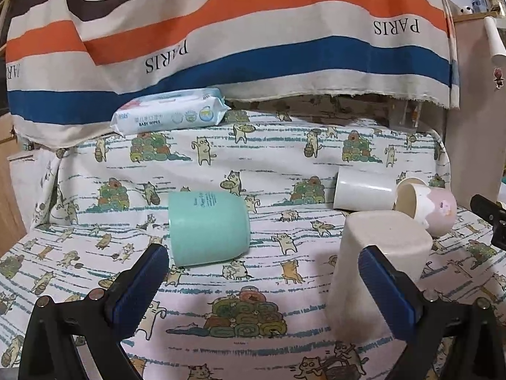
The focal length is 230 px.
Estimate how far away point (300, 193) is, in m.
0.446
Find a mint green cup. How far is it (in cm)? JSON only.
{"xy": [208, 226], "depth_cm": 23.1}
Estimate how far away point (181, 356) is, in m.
0.138
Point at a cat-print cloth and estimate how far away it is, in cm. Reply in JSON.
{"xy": [263, 350], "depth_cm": 15.2}
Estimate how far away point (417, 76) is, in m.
0.345
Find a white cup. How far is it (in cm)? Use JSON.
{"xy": [363, 190], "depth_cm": 36.7}
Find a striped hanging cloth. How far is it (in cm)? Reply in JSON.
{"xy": [226, 15], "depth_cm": 35.4}
